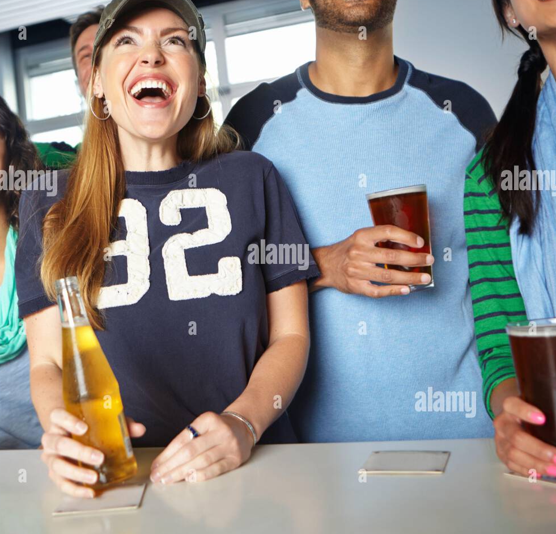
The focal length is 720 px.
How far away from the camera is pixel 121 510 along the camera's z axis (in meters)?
0.88

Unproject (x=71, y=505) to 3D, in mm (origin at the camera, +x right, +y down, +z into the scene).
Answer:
(-261, 302, 905)

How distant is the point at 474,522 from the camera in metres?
0.76

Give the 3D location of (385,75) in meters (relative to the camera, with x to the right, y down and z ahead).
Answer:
(0.28, -0.49, 1.86)

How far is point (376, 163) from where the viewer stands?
1764 millimetres

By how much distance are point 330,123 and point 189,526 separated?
1.21 metres

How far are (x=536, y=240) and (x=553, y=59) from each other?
0.35 meters

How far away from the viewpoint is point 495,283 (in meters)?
1.30

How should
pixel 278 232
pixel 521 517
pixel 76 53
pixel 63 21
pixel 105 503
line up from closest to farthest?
1. pixel 521 517
2. pixel 105 503
3. pixel 278 232
4. pixel 76 53
5. pixel 63 21

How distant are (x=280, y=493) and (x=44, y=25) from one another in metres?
6.90

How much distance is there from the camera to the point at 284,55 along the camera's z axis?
6442 millimetres

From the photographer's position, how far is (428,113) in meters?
1.80

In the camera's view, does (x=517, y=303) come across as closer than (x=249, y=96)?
Yes

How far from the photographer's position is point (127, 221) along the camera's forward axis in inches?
58.8

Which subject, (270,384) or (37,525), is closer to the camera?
(37,525)

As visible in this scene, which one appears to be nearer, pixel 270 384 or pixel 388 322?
pixel 270 384

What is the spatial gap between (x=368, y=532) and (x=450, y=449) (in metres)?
0.33

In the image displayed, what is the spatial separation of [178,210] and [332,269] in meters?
0.36

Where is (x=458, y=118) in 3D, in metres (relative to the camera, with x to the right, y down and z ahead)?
(0.45, -0.37, 1.81)

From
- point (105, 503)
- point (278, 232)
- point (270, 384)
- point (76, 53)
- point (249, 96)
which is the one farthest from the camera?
point (76, 53)

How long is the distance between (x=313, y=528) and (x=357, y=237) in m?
0.76

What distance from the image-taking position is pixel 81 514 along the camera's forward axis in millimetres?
872

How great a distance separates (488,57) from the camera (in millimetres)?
5479
